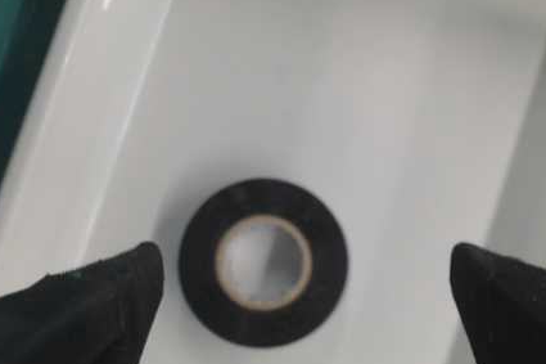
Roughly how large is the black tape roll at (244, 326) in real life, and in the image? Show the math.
True span: about 6.6 cm
Edge pixels: (179, 263), (347, 263)
Span in the image = 347 - 179 = 168 px
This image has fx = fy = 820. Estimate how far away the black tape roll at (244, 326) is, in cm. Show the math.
Distance = focal length * true span / span in the image = 820 * 6.6 / 168 = 32.2 cm
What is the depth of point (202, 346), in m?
0.341
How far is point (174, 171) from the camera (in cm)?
34.6
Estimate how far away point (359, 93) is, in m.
0.345
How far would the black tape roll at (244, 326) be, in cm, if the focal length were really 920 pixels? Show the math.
Distance = focal length * true span / span in the image = 920 * 6.6 / 168 = 36.1 cm
